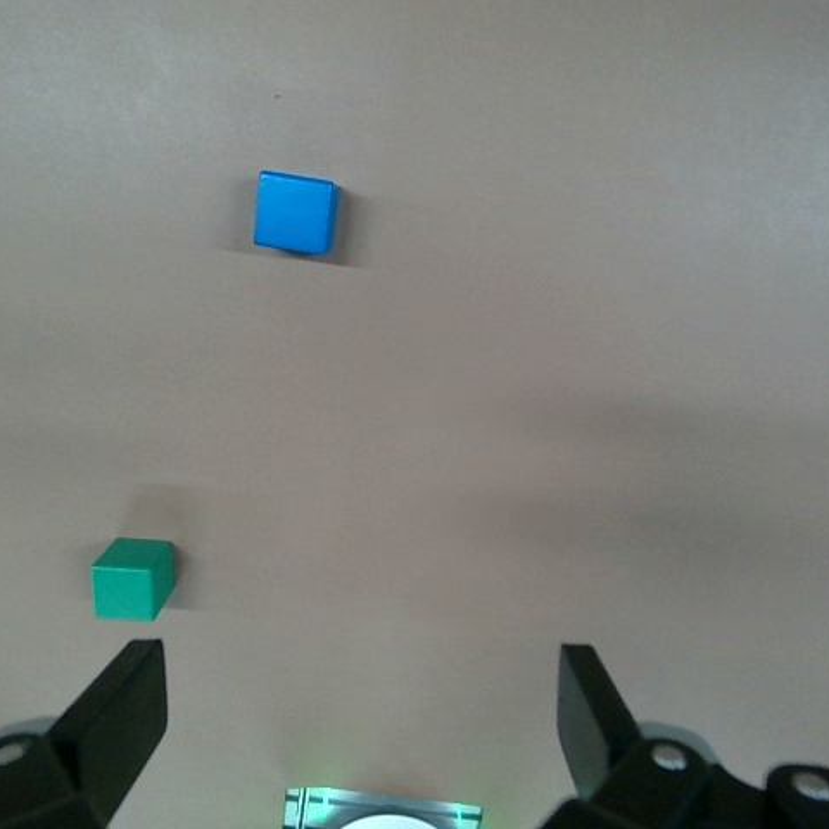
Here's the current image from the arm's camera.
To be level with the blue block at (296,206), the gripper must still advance 31.2 cm.
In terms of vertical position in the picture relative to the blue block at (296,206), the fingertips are further down.
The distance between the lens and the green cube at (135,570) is 53.6 cm.
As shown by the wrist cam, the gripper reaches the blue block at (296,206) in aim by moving up.
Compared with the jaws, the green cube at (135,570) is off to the left.
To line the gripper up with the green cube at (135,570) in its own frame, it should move 21.0 cm left and 10.6 cm down.
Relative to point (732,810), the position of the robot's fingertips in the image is higher.
